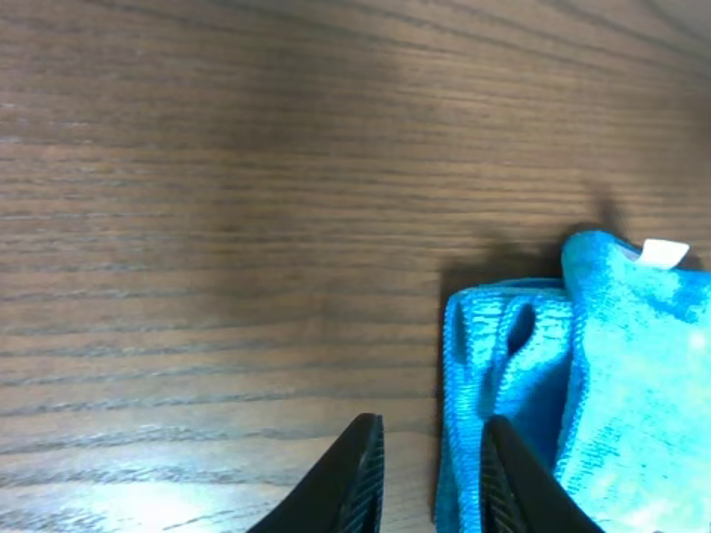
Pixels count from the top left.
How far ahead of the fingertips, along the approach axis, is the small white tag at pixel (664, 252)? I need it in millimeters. about 146 mm
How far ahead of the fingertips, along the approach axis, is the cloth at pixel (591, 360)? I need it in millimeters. about 90 mm
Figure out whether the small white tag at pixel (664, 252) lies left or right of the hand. right
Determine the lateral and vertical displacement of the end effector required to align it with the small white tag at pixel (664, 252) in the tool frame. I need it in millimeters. right: 117 mm / down: 26 mm
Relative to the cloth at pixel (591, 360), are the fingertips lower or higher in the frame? lower
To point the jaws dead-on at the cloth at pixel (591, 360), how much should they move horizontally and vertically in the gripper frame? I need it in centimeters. right: 6.8 cm / down: 4.9 cm
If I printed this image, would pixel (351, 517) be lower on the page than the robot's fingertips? yes
